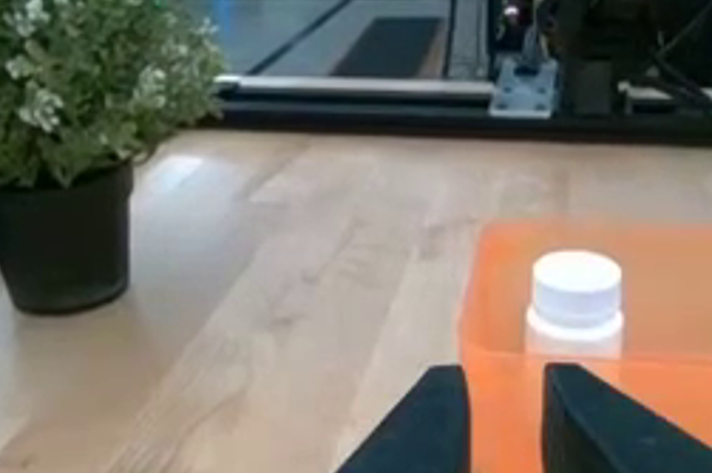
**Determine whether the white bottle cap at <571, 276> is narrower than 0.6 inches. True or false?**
False

